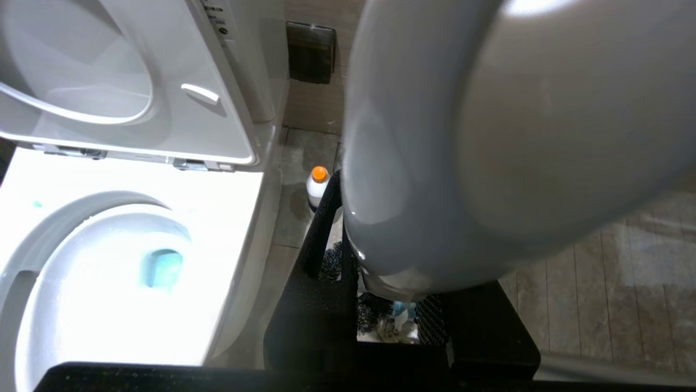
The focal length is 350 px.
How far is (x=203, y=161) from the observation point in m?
0.552

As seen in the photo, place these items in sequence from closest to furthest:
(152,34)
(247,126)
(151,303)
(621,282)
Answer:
(152,34)
(247,126)
(151,303)
(621,282)

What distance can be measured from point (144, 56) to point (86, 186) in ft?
1.020

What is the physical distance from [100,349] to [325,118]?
0.710 metres

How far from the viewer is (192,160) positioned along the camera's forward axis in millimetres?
549

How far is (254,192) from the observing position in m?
0.569

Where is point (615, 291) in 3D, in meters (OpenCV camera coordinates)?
(0.706, 0.250, 0.921)

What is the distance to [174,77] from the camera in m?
0.380

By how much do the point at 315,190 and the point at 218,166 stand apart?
0.248m

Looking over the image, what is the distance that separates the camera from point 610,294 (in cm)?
91.8

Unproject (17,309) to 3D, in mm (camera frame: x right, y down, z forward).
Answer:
(-499, 169, 525)

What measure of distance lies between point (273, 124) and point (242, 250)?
0.701 feet

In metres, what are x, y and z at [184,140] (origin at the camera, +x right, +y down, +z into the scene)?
(-0.232, -0.080, 0.492)

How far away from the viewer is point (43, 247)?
0.548 metres

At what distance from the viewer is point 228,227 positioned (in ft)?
1.825

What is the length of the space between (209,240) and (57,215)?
0.783 feet

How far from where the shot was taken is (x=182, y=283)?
2.186 ft

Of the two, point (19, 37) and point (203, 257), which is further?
point (203, 257)

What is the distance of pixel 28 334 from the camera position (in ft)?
1.737

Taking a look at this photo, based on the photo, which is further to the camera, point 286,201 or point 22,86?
point 286,201

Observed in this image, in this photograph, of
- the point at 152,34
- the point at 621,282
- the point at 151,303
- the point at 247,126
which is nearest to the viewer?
the point at 152,34

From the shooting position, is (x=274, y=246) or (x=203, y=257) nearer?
(x=203, y=257)

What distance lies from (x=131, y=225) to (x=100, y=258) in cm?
7.6
